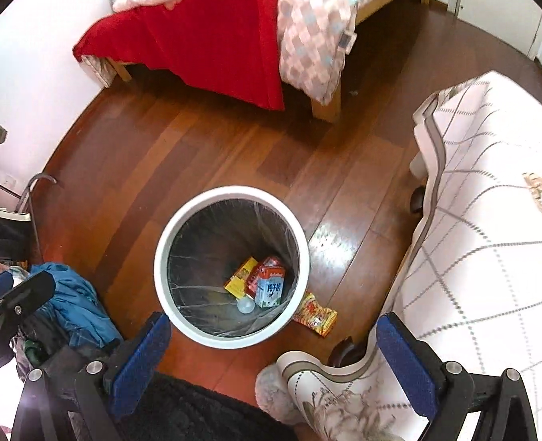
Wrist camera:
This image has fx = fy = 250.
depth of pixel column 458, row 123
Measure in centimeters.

28.5 cm

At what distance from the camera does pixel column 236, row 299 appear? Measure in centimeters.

58.9 cm

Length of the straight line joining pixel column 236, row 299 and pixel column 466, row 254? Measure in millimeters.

525 mm

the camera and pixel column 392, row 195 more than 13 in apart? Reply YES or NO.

YES

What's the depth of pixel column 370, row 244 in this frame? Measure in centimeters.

58.9 cm

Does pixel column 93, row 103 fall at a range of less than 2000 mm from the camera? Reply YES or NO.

YES

